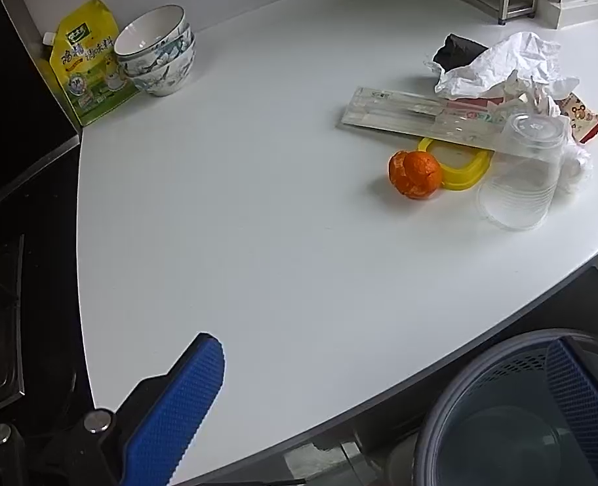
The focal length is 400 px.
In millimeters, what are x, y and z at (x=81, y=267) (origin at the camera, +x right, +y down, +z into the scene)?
(-252, 29, 413)

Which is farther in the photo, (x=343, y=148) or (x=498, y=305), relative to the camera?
(x=343, y=148)

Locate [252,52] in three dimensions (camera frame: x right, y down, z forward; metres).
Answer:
(-0.084, -0.291, 0.573)

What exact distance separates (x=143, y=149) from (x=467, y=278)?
42.4 centimetres

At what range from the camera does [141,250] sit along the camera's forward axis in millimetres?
402

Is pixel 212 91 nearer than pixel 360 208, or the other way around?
pixel 360 208

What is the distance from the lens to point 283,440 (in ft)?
0.897

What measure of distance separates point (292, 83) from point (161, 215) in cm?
23.8

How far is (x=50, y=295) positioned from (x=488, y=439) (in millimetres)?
618

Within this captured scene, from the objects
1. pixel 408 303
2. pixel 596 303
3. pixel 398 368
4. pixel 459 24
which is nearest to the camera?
pixel 398 368

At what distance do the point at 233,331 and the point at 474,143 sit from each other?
0.278 m

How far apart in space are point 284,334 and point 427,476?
17.4 centimetres

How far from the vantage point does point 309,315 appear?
1.059 feet

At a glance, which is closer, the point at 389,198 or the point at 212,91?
the point at 389,198

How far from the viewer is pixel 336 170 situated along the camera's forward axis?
40.0cm

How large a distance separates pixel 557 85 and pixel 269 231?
1.017 ft

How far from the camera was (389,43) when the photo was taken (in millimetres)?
512

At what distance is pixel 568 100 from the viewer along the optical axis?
34.0 cm

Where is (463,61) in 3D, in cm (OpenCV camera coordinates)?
(17.8, -20.5, 38.9)

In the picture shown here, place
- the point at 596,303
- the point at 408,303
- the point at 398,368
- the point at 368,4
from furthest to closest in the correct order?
the point at 368,4, the point at 596,303, the point at 408,303, the point at 398,368

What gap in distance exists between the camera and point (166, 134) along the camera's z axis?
1.649 ft

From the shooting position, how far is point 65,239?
0.446 meters

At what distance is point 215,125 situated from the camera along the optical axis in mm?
486
